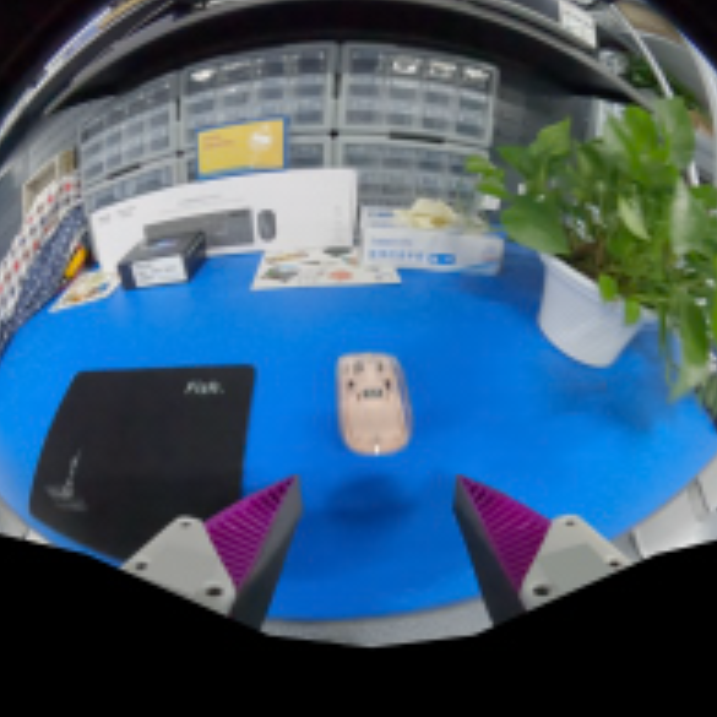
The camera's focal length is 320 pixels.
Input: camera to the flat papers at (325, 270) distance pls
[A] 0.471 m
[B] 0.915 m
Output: [A]
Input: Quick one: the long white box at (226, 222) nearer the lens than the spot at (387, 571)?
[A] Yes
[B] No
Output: [B]
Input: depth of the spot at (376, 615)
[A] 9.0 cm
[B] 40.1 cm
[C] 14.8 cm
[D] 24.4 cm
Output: [C]
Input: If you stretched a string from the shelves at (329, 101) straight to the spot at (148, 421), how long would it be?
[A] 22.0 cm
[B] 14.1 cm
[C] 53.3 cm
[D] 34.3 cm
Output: [C]
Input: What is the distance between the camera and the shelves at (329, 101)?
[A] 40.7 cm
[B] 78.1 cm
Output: [A]
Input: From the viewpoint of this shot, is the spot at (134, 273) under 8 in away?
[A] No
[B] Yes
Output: [A]
